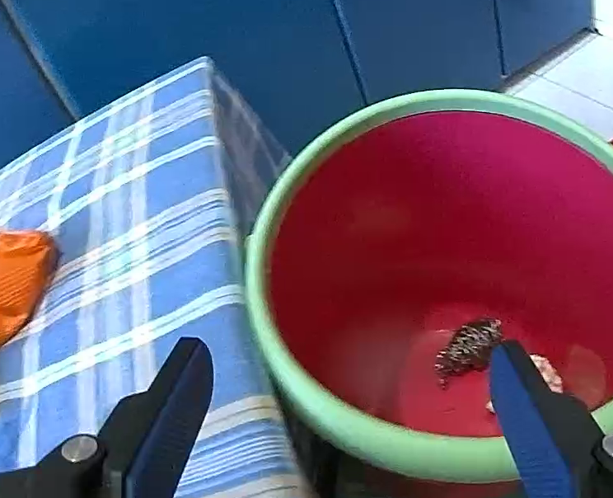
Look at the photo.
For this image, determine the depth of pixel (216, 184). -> ~32.5 centimetres.
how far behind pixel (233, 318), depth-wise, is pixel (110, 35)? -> ~40.8 centimetres.
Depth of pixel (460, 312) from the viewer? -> ~46.5 centimetres.
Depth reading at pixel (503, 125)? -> ~31.7 centimetres.
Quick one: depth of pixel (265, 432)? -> ~20.1 centimetres.
